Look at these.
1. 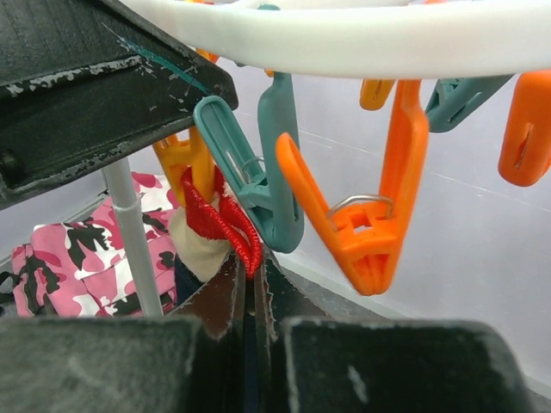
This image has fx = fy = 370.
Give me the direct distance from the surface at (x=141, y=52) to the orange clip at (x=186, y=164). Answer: approximately 46 mm
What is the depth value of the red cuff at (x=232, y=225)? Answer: approximately 138 mm
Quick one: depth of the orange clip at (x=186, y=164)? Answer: approximately 141 mm
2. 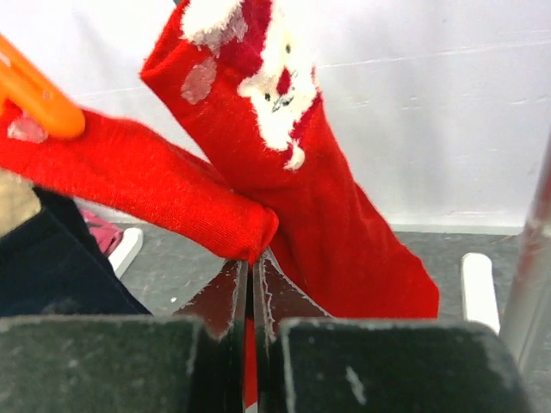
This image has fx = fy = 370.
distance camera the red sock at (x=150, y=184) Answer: approximately 115 mm
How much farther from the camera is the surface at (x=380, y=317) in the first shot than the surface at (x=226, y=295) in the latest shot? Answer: 474 mm
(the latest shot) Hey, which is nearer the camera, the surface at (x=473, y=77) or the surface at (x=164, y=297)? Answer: the surface at (x=473, y=77)
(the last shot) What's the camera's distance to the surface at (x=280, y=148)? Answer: approximately 126 mm
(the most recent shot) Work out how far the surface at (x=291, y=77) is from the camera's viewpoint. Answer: approximately 127 mm
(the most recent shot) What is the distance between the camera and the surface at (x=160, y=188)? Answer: approximately 116 mm
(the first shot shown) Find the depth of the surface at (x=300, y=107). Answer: approximately 496 mm
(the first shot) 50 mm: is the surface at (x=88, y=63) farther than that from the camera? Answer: yes
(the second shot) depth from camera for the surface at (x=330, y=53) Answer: approximately 430 mm
